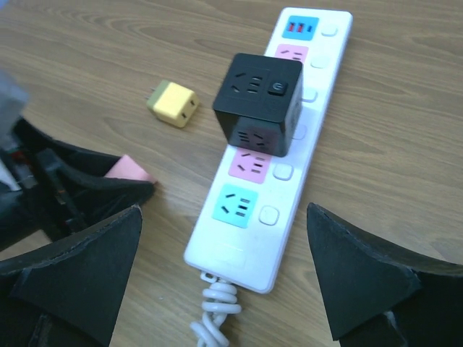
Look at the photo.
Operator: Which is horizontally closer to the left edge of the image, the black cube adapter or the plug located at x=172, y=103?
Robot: The plug
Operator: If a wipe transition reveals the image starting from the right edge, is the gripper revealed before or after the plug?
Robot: Before
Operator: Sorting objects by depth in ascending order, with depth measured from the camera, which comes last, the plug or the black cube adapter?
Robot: The plug
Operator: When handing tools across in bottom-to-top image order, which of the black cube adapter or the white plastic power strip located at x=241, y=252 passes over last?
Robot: The black cube adapter
